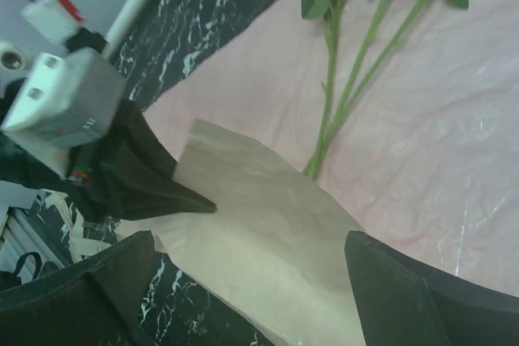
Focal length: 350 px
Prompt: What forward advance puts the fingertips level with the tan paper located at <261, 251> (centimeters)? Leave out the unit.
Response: 6.1

